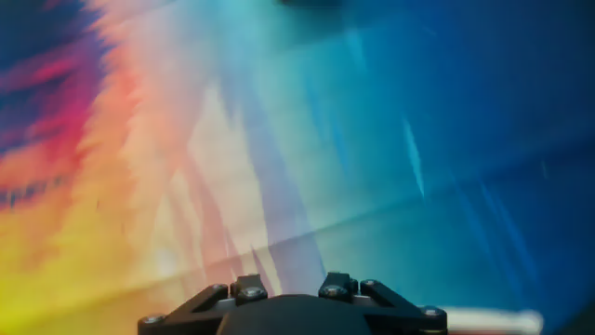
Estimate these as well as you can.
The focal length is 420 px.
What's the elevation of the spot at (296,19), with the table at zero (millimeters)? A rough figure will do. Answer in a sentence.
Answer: The spot at (296,19) is 0 mm above the table.
